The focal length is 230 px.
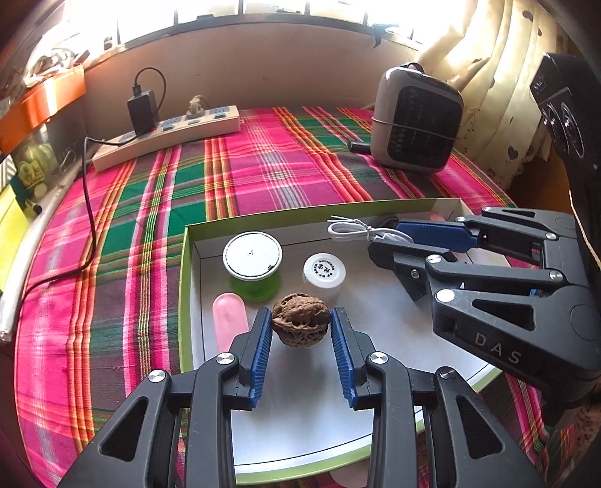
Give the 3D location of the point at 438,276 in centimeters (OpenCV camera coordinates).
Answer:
(6.0, 0.9, 8.8)

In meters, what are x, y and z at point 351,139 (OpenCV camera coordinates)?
(0.077, -0.175, 0.314)

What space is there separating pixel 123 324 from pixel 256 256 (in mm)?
114

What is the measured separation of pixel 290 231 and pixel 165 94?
466 mm

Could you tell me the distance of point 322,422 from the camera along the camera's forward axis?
0.103 meters

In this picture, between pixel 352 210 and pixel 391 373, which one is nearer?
pixel 391 373

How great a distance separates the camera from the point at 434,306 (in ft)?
0.248

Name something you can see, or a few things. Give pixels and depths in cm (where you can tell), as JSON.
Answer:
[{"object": "brown walnut", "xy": [301, 325], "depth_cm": 10.8}, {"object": "cable", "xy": [353, 231]}, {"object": "small white cap", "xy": [324, 268], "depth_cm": 14.2}, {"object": "green-based white-lidded jar", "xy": [252, 259], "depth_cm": 12.6}, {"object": "green-rimmed white tray", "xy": [190, 240], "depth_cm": 13.8}]

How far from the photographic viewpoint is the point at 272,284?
145 millimetres

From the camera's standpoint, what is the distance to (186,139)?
28.3cm

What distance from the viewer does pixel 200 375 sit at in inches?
2.62

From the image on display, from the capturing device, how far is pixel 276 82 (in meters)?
0.399

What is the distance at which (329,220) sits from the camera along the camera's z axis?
161 millimetres

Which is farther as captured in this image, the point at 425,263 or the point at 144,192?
the point at 144,192

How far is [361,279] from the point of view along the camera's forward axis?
0.161 meters

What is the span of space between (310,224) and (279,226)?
0.022 meters

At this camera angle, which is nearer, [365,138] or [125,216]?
[125,216]

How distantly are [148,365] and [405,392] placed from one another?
0.143 meters
